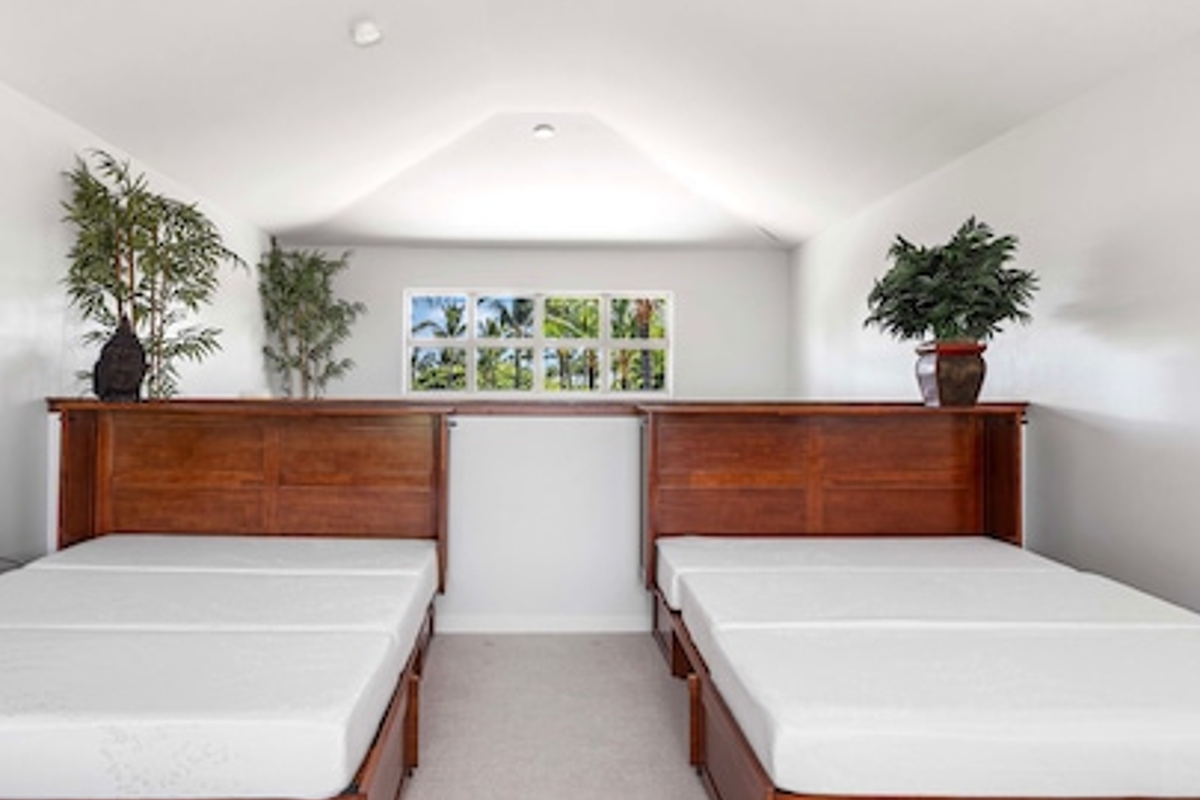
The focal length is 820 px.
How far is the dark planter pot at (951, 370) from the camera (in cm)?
306.6
